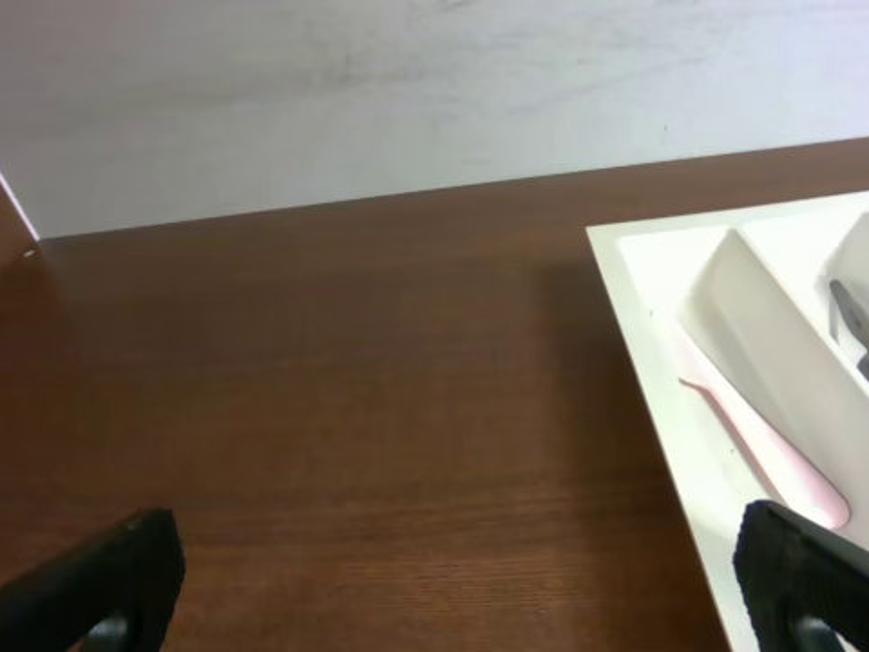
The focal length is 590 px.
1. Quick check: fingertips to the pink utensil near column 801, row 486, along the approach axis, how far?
Approx. 5.5 inches
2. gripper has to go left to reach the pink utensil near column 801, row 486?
No
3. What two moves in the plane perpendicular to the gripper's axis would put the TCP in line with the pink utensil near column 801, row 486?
6.2 inches to the right, 4.5 inches down
